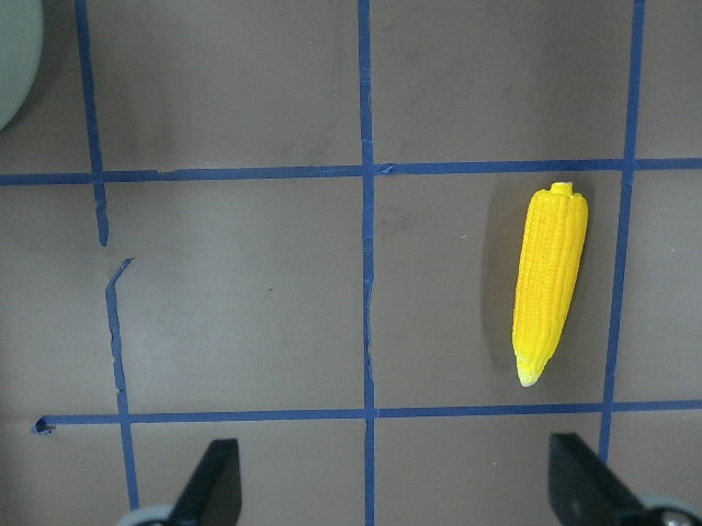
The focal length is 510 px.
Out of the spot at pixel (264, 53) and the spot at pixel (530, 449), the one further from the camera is the spot at pixel (530, 449).
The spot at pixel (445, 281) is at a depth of 48.4 centimeters.
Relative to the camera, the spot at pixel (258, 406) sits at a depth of 50.8 centimeters.
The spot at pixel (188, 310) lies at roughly 48.8 centimeters from the camera.
